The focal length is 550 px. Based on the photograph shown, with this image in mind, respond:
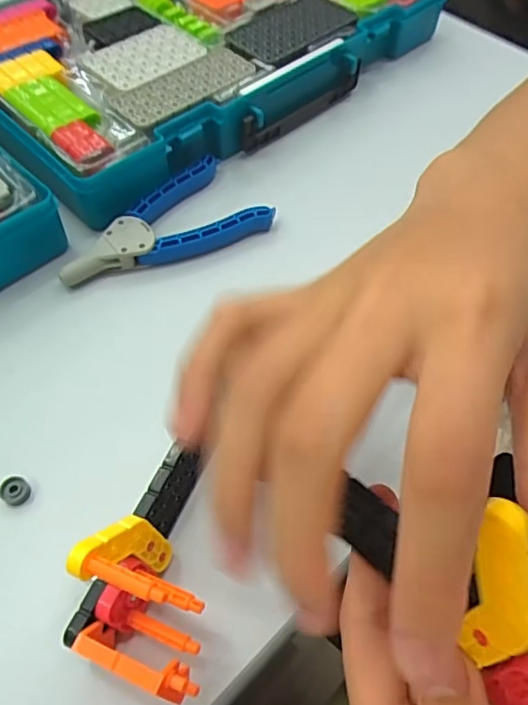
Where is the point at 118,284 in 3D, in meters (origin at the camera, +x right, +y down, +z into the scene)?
(-0.086, -0.040, 0.326)

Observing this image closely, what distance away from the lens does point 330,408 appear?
5.04 inches

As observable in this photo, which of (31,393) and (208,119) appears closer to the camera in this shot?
(31,393)

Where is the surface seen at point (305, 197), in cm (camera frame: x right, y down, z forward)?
(2.9, -10.7, 38.3)

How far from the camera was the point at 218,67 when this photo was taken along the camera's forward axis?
14.92 inches

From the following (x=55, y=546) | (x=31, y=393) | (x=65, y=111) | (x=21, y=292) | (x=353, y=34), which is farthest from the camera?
(x=353, y=34)

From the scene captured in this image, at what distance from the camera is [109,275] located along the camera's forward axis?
325mm

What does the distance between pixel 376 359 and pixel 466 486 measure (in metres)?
0.035

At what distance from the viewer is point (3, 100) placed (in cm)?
34.9

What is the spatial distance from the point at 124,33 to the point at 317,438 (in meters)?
0.388

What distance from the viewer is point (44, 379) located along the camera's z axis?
0.953 feet

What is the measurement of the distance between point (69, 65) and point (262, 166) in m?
0.146

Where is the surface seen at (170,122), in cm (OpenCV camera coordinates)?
(-5.7, -14.2, 34.0)

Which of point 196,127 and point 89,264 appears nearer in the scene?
point 89,264

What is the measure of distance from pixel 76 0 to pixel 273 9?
150 mm

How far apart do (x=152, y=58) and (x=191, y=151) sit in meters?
0.080

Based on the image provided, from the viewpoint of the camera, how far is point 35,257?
32.1cm

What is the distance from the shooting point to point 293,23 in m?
0.418

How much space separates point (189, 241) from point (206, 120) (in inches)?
3.45

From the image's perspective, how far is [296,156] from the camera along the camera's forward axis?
0.397m

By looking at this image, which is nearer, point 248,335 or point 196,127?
point 248,335

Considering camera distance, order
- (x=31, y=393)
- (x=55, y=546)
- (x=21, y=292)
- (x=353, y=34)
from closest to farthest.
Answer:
(x=55, y=546) < (x=31, y=393) < (x=21, y=292) < (x=353, y=34)

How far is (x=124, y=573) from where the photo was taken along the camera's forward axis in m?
0.185
